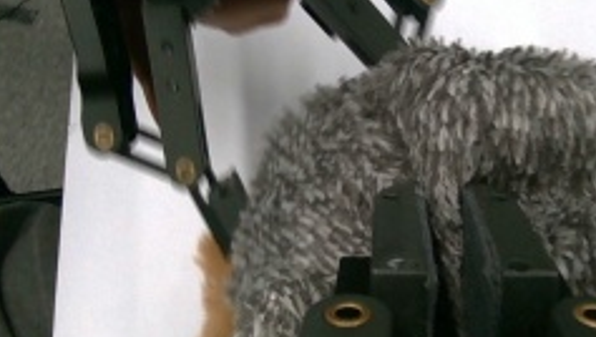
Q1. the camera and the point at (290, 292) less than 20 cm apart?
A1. Yes.

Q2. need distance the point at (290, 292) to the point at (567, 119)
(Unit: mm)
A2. 54 mm.

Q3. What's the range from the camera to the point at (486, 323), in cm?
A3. 7.2 cm.

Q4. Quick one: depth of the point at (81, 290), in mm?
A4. 248 mm.

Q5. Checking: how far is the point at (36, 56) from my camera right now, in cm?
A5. 124.0 cm.

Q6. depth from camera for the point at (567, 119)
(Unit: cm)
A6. 8.4 cm.

